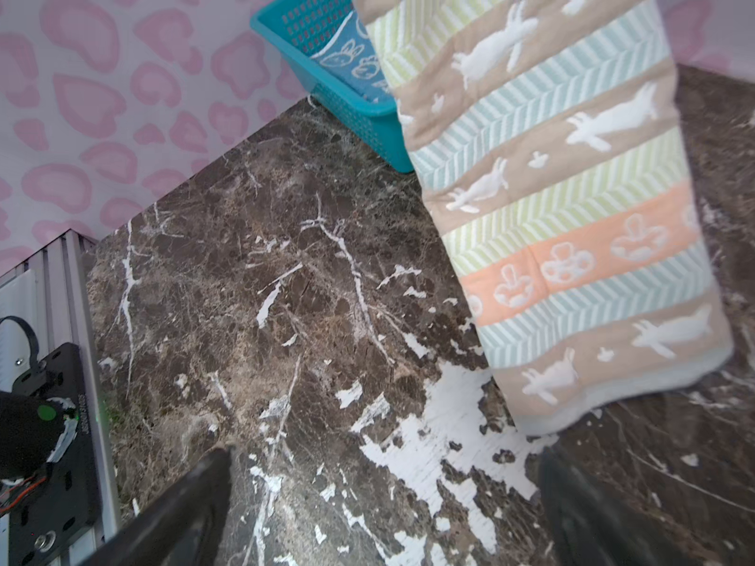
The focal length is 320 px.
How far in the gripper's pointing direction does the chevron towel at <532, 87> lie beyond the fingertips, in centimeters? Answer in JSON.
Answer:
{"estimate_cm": 12.5}
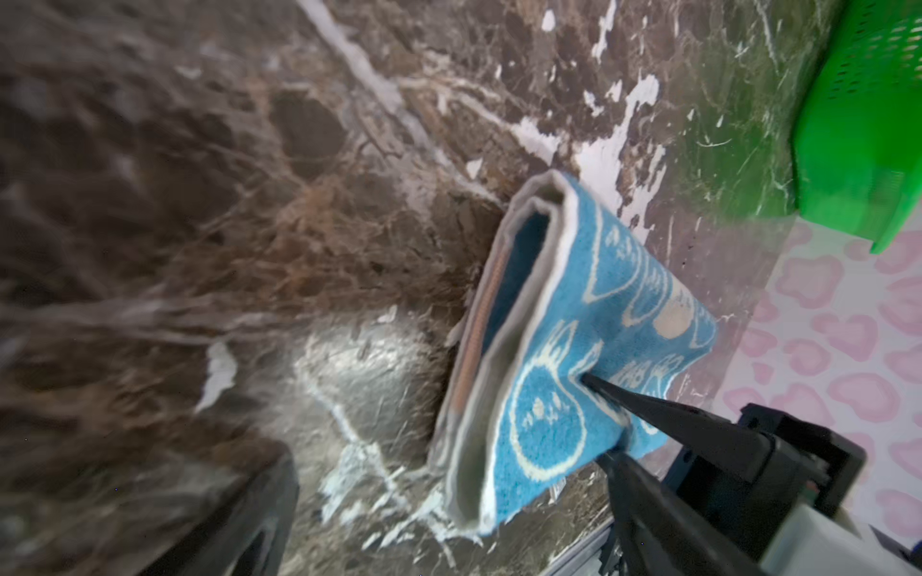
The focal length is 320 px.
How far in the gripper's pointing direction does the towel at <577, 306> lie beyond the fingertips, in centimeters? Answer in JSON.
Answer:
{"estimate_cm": 5.5}
